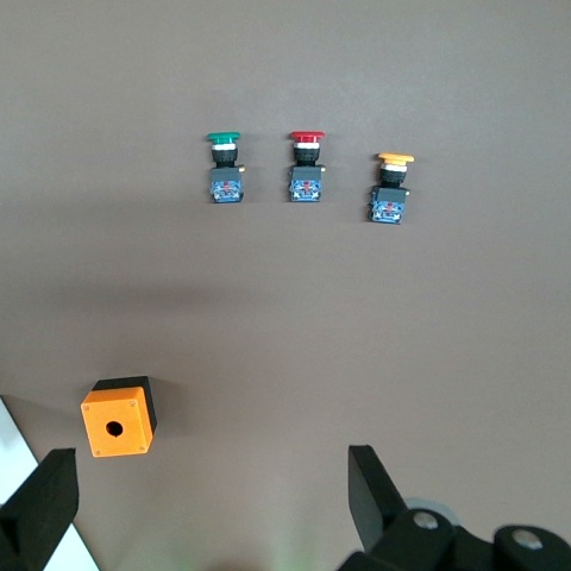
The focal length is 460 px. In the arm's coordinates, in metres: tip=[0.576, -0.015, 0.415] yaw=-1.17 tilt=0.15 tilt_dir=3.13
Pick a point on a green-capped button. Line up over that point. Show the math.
Green-capped button: pixel (225, 167)
Going straight down, the gripper lands at: (251, 250)
Offset right in the picture ≈ -0.027 m
Offset up in the picture ≈ 0.100 m
Picture right, in the arm's axes = (cos(yaw), sin(yaw)) = (cos(-1.17), sin(-1.17)) = (0.390, -0.921)
Picture up, in the arm's axes = (-sin(yaw), cos(yaw)) = (0.921, 0.390)
Move = offset right × picture right + offset up × picture up = -0.027 × (0.390, -0.921) + 0.100 × (0.921, 0.390) = (0.082, 0.064) m
Target = tip + move = (0.576, -0.015) + (0.082, 0.064) = (0.658, 0.049) m
Distance to move = √(0.082² + 0.064²) = 0.104 m
Lined up already (within 0.02 m)? 0.104 ≥ 0.02, so no
